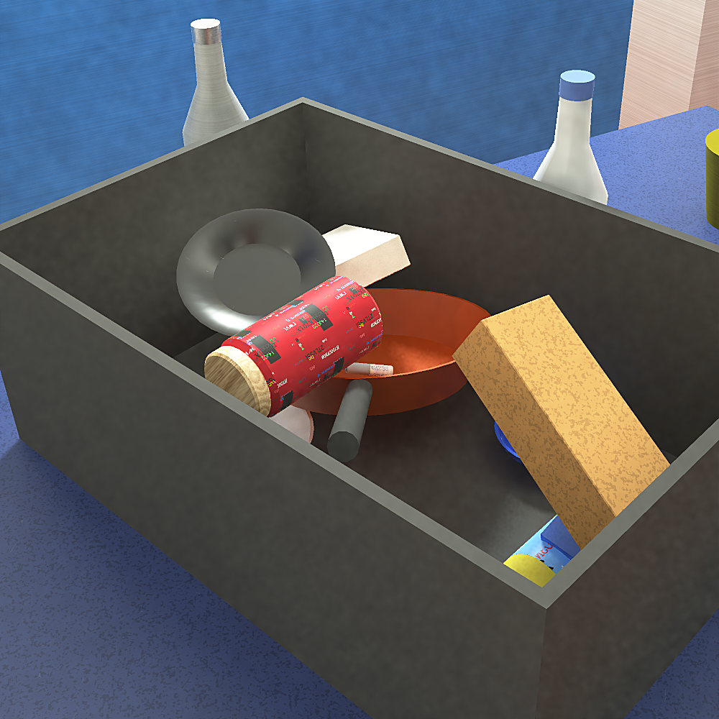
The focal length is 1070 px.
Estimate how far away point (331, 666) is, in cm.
77.7
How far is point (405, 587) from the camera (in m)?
0.653
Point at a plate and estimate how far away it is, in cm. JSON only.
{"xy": [250, 267], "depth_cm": 96.7}
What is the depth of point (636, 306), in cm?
93.2
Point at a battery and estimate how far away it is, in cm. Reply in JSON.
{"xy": [369, 369], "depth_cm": 97.9}
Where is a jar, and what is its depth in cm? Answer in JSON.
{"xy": [298, 346], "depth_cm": 82.7}
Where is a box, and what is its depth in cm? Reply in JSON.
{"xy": [560, 415], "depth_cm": 75.9}
